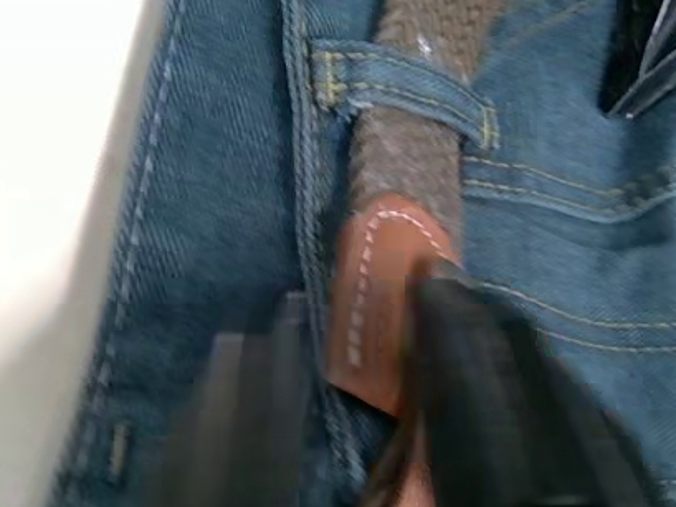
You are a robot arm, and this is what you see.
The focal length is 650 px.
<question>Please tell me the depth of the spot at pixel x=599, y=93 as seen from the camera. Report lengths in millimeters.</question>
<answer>170 millimeters</answer>
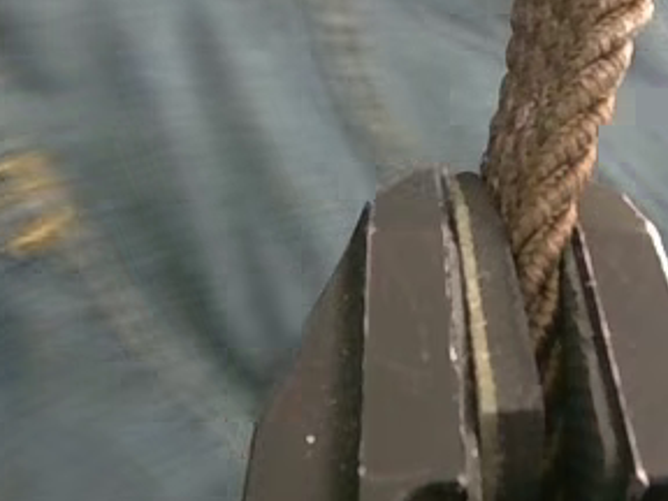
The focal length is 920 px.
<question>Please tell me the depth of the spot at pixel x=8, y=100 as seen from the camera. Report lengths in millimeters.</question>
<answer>175 millimeters</answer>
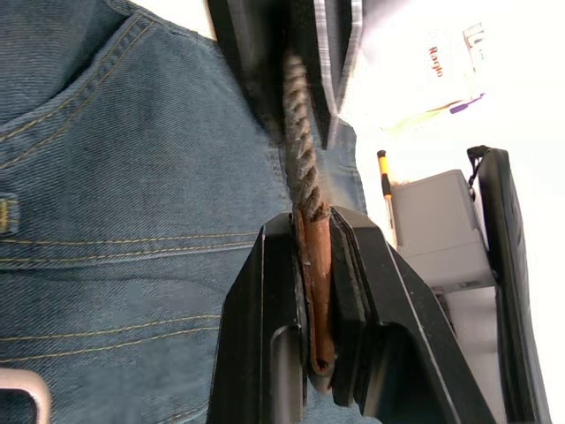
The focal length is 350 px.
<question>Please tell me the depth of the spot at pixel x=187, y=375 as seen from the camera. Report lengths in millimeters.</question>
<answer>163 millimeters</answer>
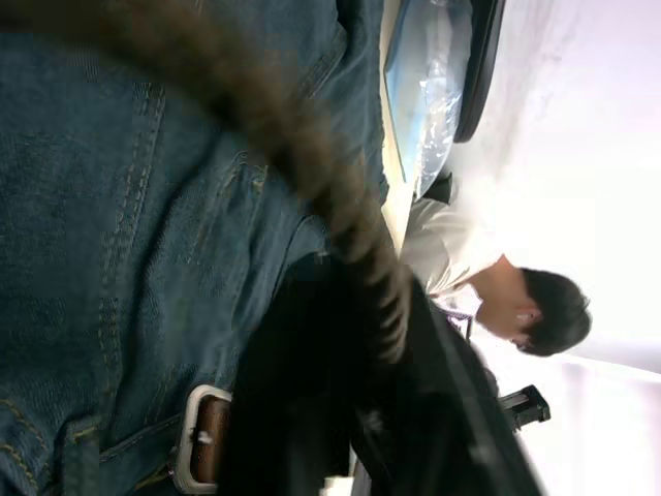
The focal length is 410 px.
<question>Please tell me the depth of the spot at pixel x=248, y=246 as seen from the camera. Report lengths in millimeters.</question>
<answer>224 millimeters</answer>
